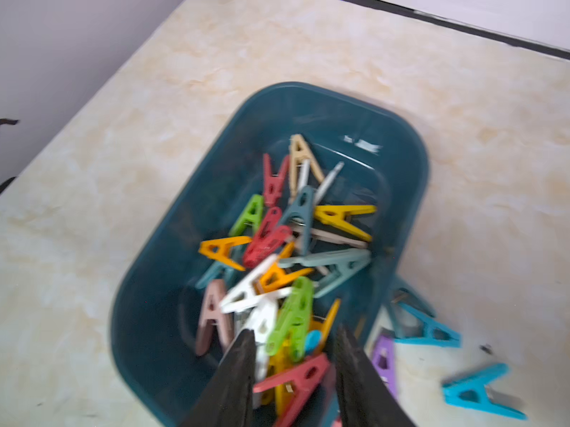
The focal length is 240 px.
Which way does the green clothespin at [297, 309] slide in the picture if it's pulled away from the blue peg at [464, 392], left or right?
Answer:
Left.
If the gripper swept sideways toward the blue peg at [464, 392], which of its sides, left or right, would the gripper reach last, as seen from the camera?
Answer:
Right.
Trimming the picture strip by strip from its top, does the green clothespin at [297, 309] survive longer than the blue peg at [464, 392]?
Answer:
No.
